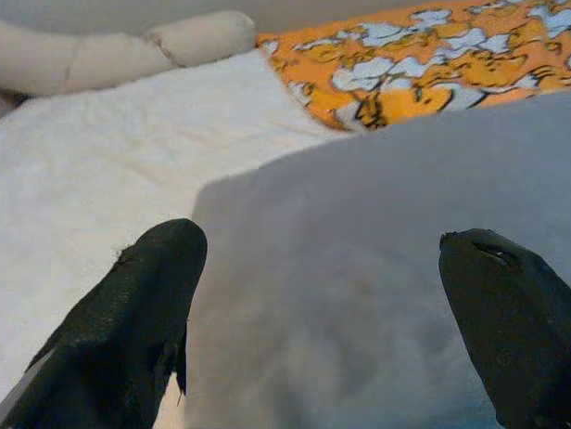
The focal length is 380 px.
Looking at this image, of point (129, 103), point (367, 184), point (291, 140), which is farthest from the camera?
point (129, 103)

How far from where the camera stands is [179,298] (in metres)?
0.084

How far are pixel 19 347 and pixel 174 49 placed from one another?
0.813 metres

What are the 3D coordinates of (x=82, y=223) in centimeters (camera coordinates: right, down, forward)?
(-26.8, 1.2, 50.0)

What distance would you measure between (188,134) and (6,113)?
568 millimetres

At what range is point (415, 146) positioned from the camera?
24.2cm

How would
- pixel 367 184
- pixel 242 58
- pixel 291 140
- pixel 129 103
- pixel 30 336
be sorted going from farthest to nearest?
pixel 242 58, pixel 129 103, pixel 291 140, pixel 30 336, pixel 367 184

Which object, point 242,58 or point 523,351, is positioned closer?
point 523,351

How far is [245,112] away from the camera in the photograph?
0.696m

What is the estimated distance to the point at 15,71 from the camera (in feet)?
2.942

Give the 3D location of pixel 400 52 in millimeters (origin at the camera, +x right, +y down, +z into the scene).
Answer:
(242, -338, 779)

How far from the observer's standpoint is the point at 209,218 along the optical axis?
0.875 feet

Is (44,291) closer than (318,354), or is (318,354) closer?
(318,354)

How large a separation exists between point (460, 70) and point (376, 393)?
0.649 m

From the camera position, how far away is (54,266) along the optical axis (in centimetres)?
43.9

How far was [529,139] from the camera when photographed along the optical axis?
22.6 cm

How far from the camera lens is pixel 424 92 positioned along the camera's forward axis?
502mm

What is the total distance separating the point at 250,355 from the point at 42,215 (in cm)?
47.4

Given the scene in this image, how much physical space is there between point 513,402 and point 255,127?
608mm

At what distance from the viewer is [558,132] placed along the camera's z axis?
8.92 inches

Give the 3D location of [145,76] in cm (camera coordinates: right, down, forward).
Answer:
(-35.3, -34.8, 95.5)

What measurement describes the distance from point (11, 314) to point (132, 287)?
42.2 centimetres

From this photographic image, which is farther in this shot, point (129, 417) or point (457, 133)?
point (457, 133)
